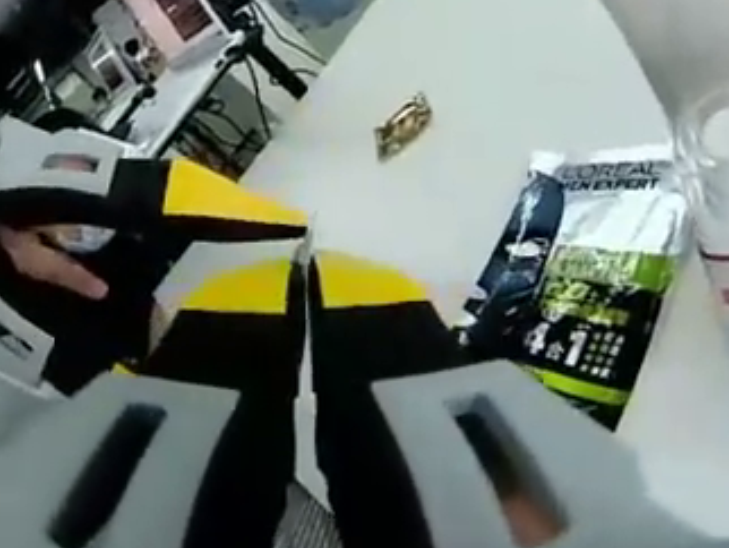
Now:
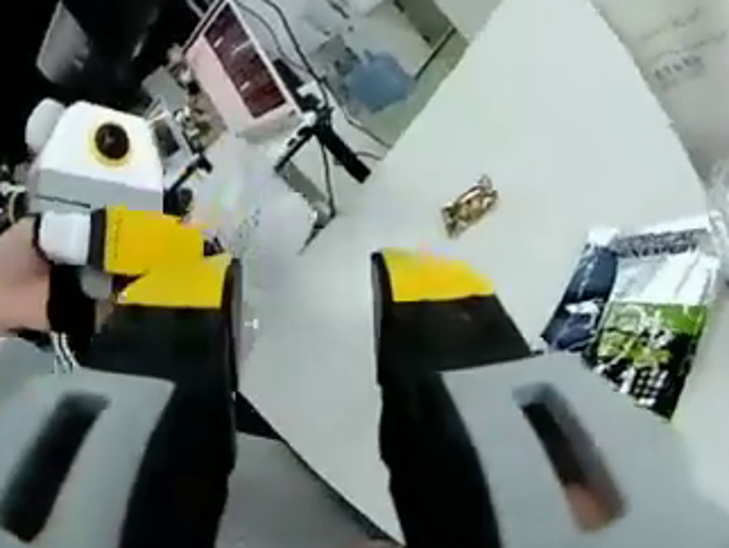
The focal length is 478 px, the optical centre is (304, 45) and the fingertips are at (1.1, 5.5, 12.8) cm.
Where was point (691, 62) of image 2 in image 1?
out of view
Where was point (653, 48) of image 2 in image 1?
out of view
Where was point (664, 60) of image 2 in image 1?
out of view
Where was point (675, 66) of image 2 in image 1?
out of view
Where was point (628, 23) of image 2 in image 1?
out of view
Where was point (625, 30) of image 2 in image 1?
out of view
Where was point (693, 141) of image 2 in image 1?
[654, 62]
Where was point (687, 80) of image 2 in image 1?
out of view
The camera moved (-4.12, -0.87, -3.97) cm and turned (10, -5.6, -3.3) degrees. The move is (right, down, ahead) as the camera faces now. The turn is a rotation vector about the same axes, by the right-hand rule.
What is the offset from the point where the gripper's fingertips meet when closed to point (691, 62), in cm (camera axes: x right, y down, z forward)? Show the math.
Match in image 1: out of view, so can't triangulate
Depth by eye ≈ 13.4 cm
Right of the camera ≈ 14.4 cm
Down from the camera ≈ 0.6 cm
Offset = (right, down, depth) − fingertips = (14.4, 0.6, 13.4) − (1.1, 5.5, 12.8) = (13.3, -4.9, 0.6) cm
If I closed now, would that point be between the fingertips? no
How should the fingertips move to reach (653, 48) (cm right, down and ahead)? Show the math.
Match in image 1: out of view, so can't triangulate
Depth by eye ≈ 14.7 cm
Right of the camera ≈ 13.3 cm
Down from the camera ≈ 0.1 cm
Offset = (right, down, depth) − fingertips = (13.3, 0.1, 14.7) − (1.1, 5.5, 12.8) = (12.2, -5.4, 1.9) cm
If I closed now, would that point be between the fingertips? no
